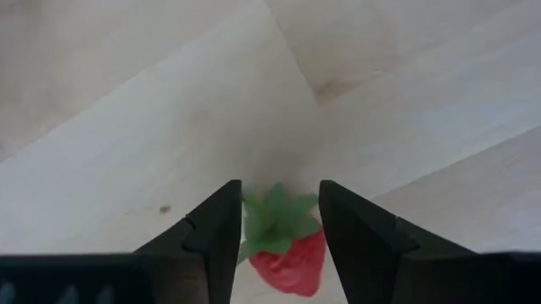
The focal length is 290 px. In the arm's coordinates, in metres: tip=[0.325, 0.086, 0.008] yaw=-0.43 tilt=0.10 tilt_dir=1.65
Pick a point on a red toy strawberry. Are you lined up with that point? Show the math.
Red toy strawberry: at (287, 255)
Going straight down, the gripper lands at: (281, 179)
Error right in the picture ~ 0.003 m
Error up in the picture ~ -0.029 m
Picture right, in the arm's axes = (cos(yaw), sin(yaw)) = (cos(-0.43), sin(-0.43)) = (0.909, -0.417)
Picture up, in the arm's axes = (-sin(yaw), cos(yaw)) = (0.417, 0.909)
Move = error right * picture right + error up * picture up = 0.003 * (0.909, -0.417) + (-0.029) * (0.417, 0.909) = (-0.009, -0.028) m
Target = tip + move = (0.325, 0.086) + (-0.009, -0.028) = (0.316, 0.058) m
Length of the move = sqrt((-0.009)**2 + (-0.028)**2) = 0.029 m
Lined up (within 0.02 m)? 0.029 >= 0.02, so no
